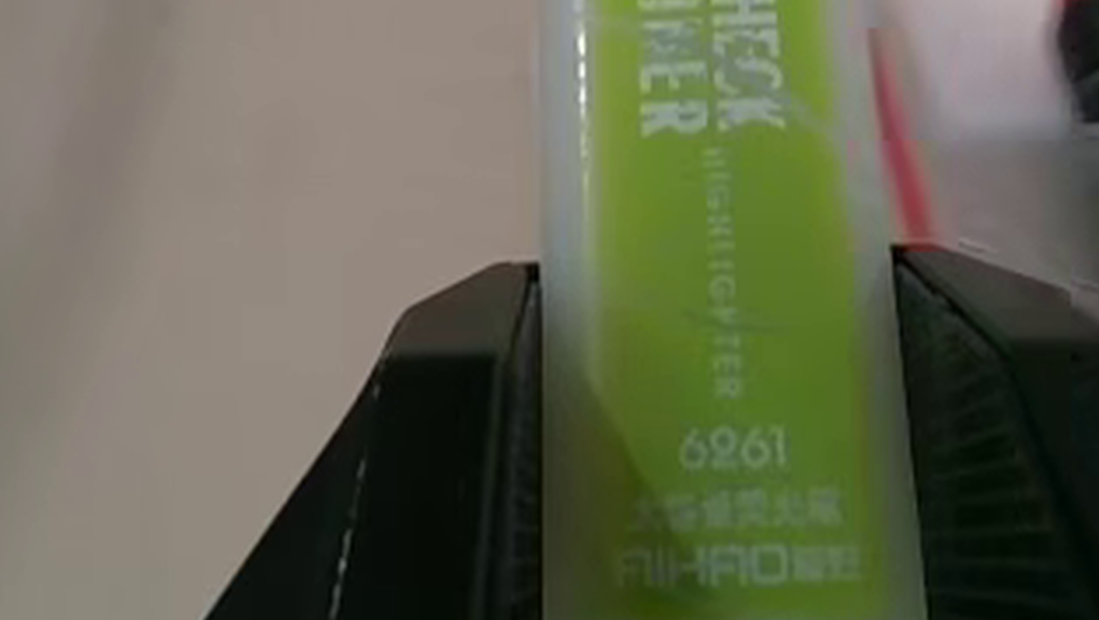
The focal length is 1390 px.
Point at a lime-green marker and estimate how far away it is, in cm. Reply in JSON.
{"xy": [729, 485], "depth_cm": 8.6}
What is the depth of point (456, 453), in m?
0.07
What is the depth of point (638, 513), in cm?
8.6
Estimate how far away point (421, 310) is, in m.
0.09
